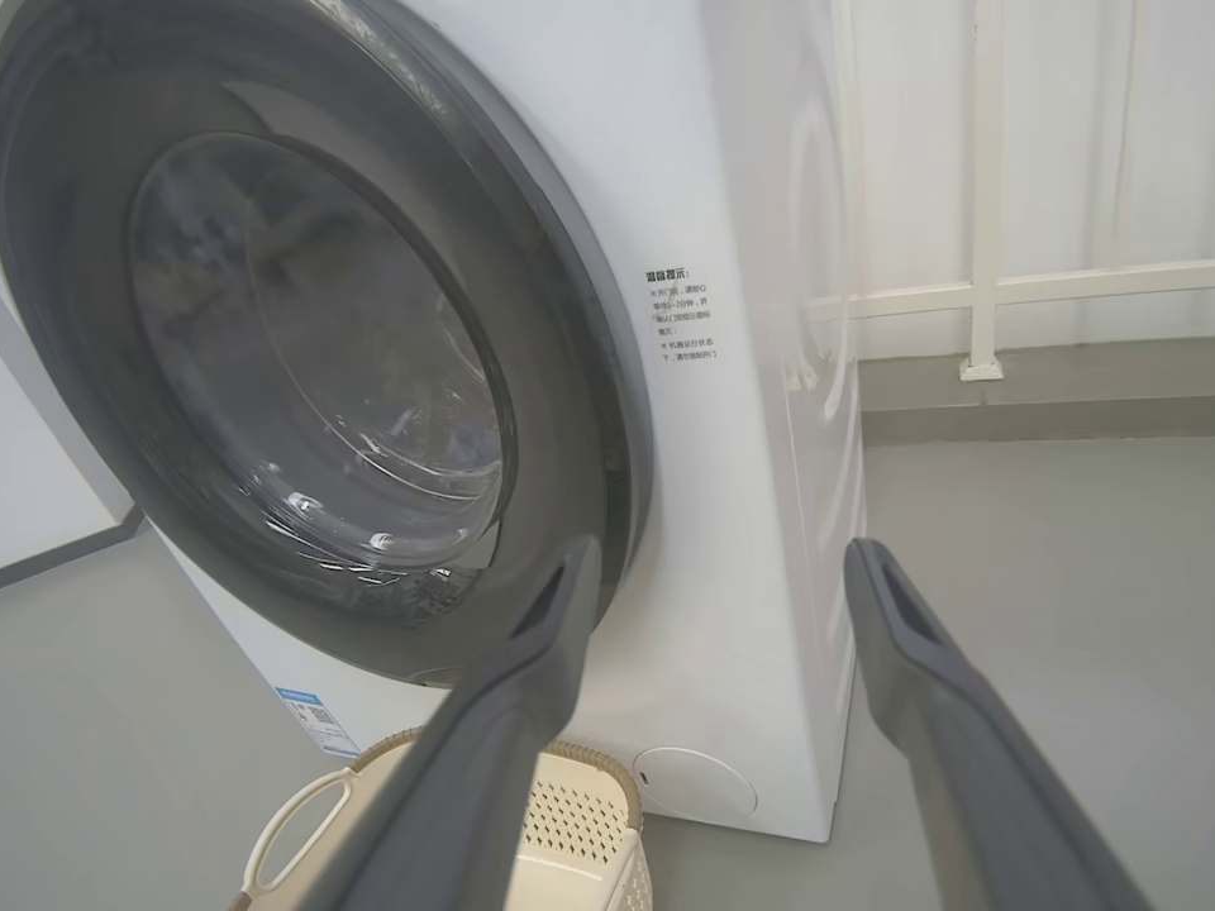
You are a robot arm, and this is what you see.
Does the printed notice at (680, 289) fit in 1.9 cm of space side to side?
no
